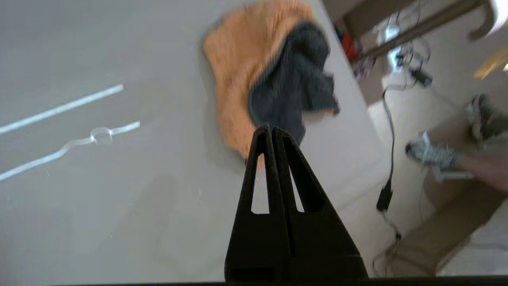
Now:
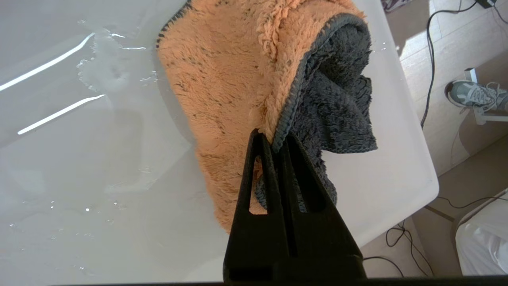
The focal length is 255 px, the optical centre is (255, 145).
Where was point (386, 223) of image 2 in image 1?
[356, 185]
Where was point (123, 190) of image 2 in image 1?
[164, 133]
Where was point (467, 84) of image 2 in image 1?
[422, 144]
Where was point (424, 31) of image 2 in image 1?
[381, 101]
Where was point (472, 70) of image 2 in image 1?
[424, 134]
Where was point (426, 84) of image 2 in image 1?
[389, 144]
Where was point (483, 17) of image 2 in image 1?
[425, 93]
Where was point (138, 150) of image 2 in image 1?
[180, 106]
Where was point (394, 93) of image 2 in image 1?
[352, 91]
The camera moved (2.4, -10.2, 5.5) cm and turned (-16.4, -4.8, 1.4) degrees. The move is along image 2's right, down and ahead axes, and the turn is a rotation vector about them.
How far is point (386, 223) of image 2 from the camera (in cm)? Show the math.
In image 1: (356, 185)
Lens distortion: small
With the camera's turn undone = (356, 185) rotated by (16.4, 4.8, -1.4) degrees = (382, 109)
Parallax in y = 109 - 223 = -114 px
Pixels from centre = 109 - 145 = -36 px
Depth = (focal length * move down - pixels from centre * move ahead) / parallax = (255 * (-10.2) - (-36) * 5.5) / (-114) = (-2601 - (-198)) / (-114) = -2403 / (-114) = 21.1 cm
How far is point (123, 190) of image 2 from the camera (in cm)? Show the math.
In image 1: (164, 133)
Lens distortion: small
With the camera's turn undone = (164, 133) rotated by (16.4, 4.8, -1.4) degrees = (182, 60)
Parallax in y = 60 - 190 = -130 px
Pixels from centre = 60 - 145 = -85 px
Depth = (focal length * move down - pixels from centre * move ahead) / parallax = (255 * (-10.2) - (-85) * 5.5) / (-130) = (-2601 - (-467.5)) / (-130) = -2133.5 / (-130) = 16.4 cm
